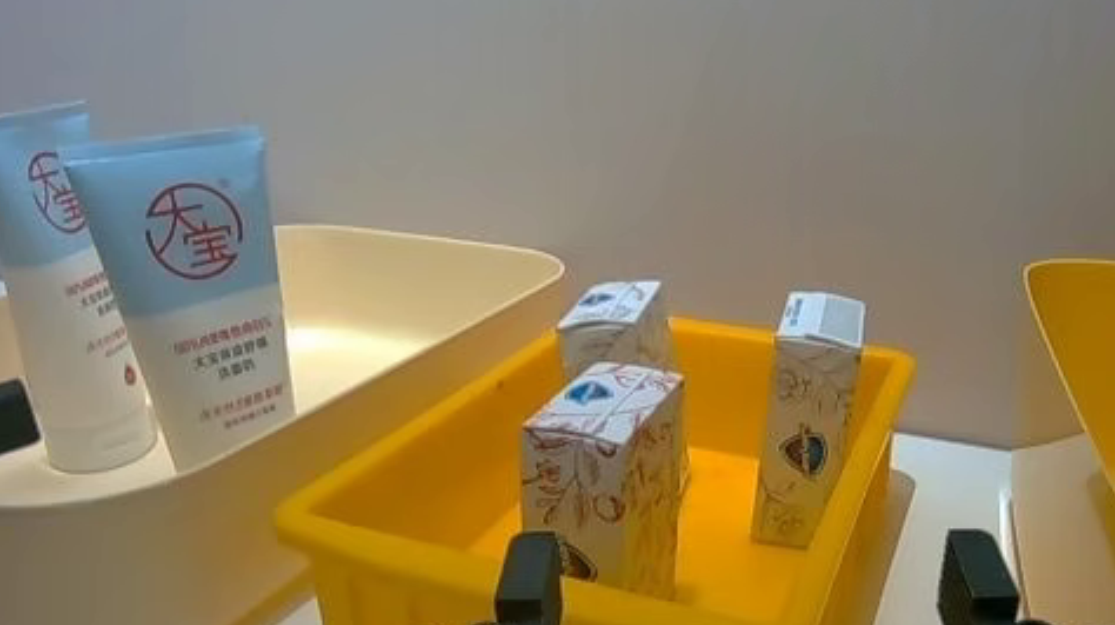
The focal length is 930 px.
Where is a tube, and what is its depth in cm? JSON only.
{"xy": [71, 339], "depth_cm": 43.6}
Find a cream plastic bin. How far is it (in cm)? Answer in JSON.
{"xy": [83, 581], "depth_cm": 30.1}
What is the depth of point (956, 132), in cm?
46.6
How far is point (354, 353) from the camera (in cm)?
61.8
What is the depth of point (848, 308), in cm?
40.5
